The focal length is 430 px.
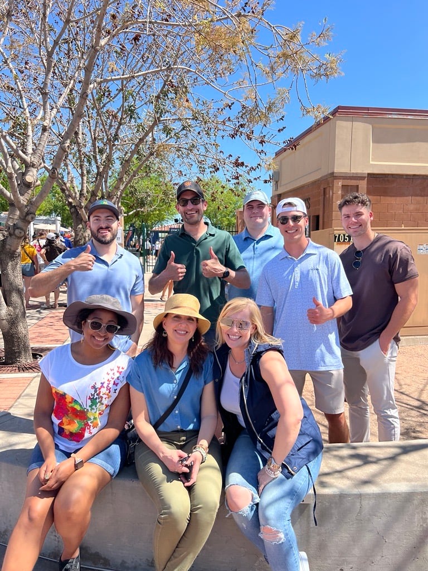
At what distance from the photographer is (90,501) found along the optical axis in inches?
83.7

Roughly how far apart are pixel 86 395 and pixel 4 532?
3.26 feet

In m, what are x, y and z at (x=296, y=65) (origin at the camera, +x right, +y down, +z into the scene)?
(1.25, -3.32, 6.46)

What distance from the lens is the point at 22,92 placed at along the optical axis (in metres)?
7.38

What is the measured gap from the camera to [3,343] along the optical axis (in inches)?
287

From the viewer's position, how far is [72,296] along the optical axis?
297 cm

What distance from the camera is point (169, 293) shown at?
434 inches

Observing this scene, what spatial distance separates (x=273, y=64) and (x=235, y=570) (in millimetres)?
6664

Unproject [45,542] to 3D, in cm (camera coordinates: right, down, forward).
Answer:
(-96, 146, 243)

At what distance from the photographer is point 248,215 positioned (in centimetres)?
359

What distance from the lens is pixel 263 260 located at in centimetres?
354

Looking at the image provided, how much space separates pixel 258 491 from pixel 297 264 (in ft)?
4.62

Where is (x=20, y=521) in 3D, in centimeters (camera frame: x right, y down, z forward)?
(-93, 113, 204)

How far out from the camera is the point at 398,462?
8.07 feet

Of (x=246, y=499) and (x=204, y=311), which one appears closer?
(x=246, y=499)

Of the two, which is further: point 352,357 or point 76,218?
point 76,218

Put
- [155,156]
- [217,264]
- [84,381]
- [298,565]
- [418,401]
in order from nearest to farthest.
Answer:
[298,565]
[84,381]
[217,264]
[418,401]
[155,156]

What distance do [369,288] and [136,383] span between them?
177cm

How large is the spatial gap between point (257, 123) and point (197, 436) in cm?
639

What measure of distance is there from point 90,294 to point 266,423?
1.48m

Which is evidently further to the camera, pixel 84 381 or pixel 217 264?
pixel 217 264

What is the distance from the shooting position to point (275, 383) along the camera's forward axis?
2.15 meters

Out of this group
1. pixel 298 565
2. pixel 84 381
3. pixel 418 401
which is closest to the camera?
pixel 298 565
